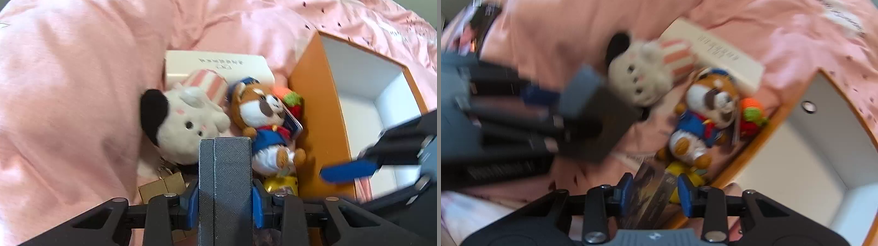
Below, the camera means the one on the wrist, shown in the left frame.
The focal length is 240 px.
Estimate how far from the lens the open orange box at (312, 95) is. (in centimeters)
The depth is 30.6 cm.
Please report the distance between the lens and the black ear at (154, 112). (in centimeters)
It's 21.9 cm away.
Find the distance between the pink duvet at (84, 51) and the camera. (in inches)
Its depth is about 6.7 in.
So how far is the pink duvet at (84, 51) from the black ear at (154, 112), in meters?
Looks like 0.090 m.
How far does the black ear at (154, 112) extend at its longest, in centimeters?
Best guess, 5.3 cm.
